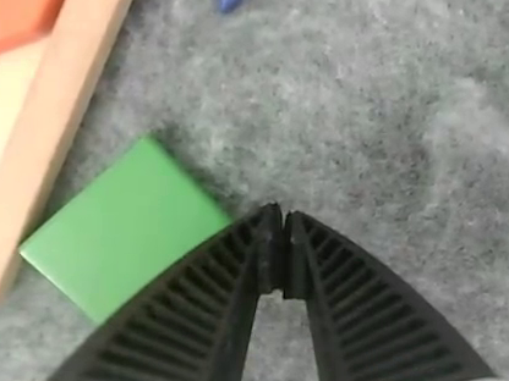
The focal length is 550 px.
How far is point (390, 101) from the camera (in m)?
0.133
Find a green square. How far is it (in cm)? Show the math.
Location: (124, 224)
Edge pixels: (61, 289), (190, 176)
Apparent span = √((190 − 61)² + (289 − 176)²) = 171 px
Real span ≈ 3.5 cm
Depth = focal length × real span ÷ apparent span = 550 × 3.5 ÷ 171 = 11.3 cm
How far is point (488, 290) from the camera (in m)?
0.138
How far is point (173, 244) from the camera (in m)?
0.116
